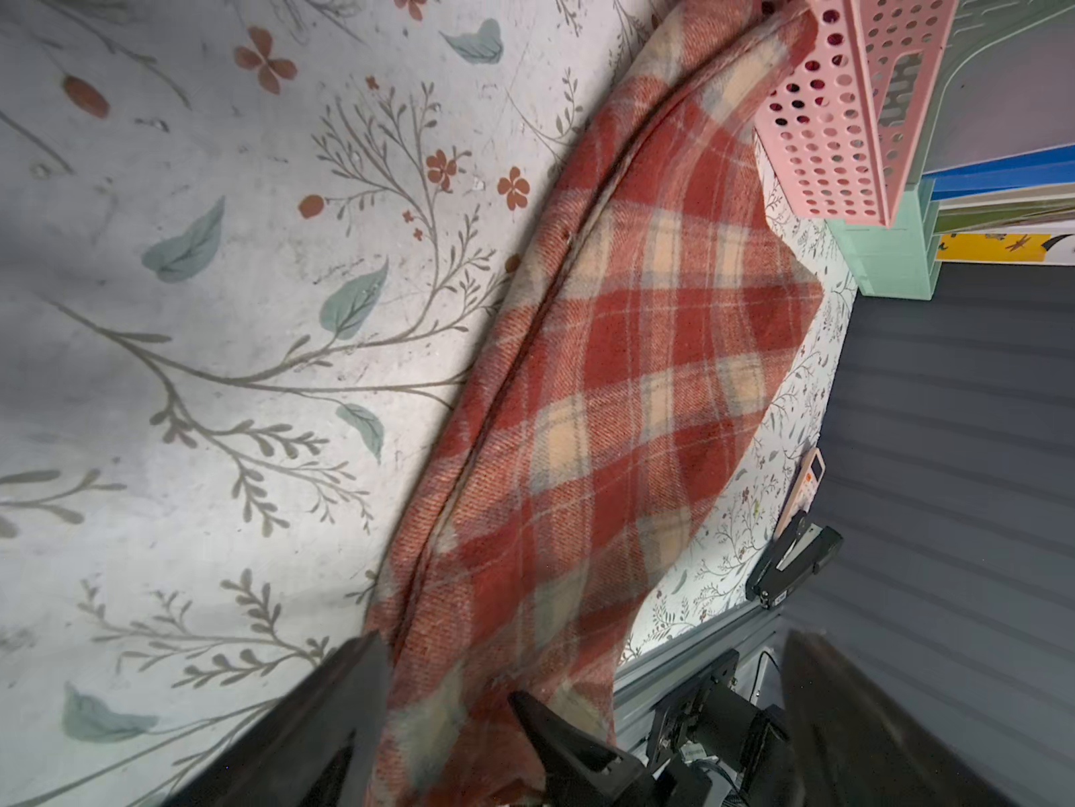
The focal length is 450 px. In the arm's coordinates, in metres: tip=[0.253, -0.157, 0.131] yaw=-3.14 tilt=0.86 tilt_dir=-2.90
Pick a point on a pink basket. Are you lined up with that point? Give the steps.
Pink basket: at (841, 155)
Going straight down, the gripper lands at: (346, 484)
Error right in the picture ~ 0.347 m
Error up in the picture ~ 0.144 m
Picture right, in the arm's axes = (cos(yaw), sin(yaw)) = (cos(-3.14), sin(-3.14)) = (-1.000, -0.002)
Picture up, in the arm's axes = (-sin(yaw), cos(yaw)) = (0.002, -1.000)
Move = error right * picture right + error up * picture up = 0.347 * (-1.000, -0.002) + 0.144 * (0.002, -1.000) = (-0.347, -0.145) m
Target = tip + move = (0.253, -0.157) + (-0.347, -0.145) = (-0.094, -0.302) m
Distance to move = sqrt((-0.347)**2 + (-0.145)**2) = 0.376 m
Lined up (within 0.02 m)? 0.376 >= 0.02, so no
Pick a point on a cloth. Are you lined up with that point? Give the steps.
Cloth: at (635, 360)
Going straight down, the gripper lands at: (346, 484)
Error right in the picture ~ 0.167 m
Error up in the picture ~ 0.021 m
Picture right, in the arm's axes = (cos(yaw), sin(yaw)) = (cos(-3.14), sin(-3.14)) = (-1.000, -0.002)
Picture up, in the arm's axes = (-sin(yaw), cos(yaw)) = (0.002, -1.000)
Move = error right * picture right + error up * picture up = 0.167 * (-1.000, -0.002) + 0.021 * (0.002, -1.000) = (-0.167, -0.021) m
Target = tip + move = (0.253, -0.157) + (-0.167, -0.021) = (0.086, -0.178) m
Distance to move = sqrt((-0.167)**2 + (-0.021)**2) = 0.168 m
Lined up (within 0.02 m)? 0.168 >= 0.02, so no
